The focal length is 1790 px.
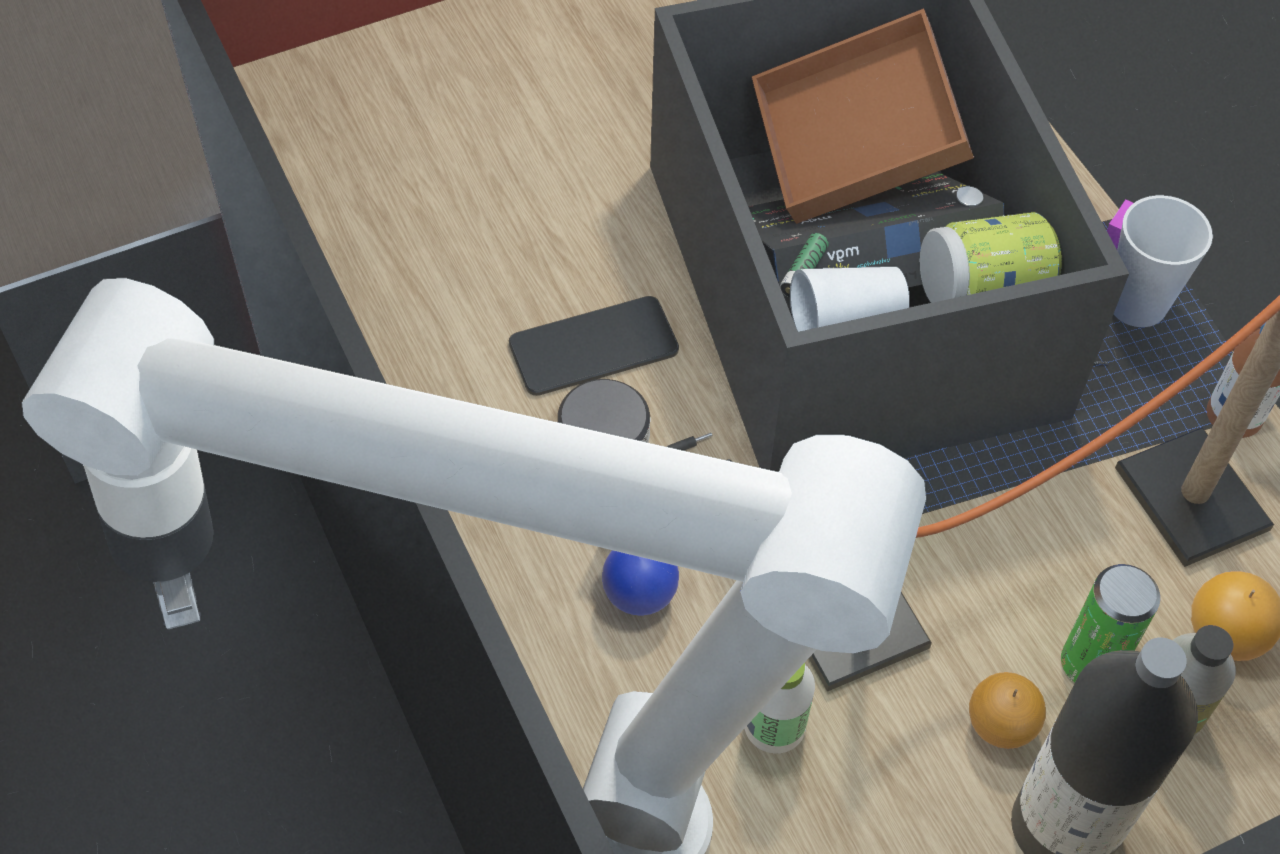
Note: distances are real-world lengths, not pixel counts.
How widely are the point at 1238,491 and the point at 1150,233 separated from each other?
10.50 inches

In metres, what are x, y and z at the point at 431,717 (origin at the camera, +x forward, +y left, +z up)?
(1.941, 0.226, -0.315)

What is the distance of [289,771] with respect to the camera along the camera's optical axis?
2.259 meters

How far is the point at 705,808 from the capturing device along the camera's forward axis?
142.8 cm

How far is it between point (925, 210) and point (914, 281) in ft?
0.220

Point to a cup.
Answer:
(845, 294)

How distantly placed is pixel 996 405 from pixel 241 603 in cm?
117.7

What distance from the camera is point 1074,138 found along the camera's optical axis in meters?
2.864

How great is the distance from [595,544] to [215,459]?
1600 mm

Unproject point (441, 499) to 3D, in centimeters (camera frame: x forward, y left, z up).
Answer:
(102.6, 11.4, -4.2)

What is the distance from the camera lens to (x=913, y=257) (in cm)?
161.4

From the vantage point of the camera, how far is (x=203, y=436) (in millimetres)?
1060

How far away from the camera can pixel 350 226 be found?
1794 mm

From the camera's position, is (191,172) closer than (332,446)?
No

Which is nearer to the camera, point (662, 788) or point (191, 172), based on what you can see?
point (662, 788)

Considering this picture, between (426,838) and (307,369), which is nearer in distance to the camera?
(307,369)

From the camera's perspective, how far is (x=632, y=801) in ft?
4.223

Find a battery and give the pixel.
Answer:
(806, 259)

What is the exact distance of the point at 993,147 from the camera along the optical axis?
5.541ft
